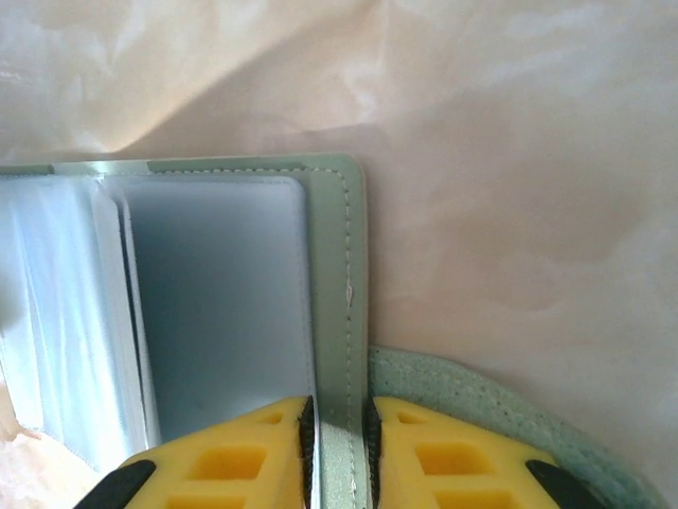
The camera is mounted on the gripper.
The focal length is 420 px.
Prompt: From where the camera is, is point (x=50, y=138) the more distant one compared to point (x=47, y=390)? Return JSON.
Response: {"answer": false}

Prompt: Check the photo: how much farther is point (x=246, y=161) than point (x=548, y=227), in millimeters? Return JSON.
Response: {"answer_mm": 22}

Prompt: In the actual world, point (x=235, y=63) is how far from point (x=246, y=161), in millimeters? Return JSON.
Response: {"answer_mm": 22}

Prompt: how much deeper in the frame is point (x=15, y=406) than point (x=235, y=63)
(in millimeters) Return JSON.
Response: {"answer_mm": 84}

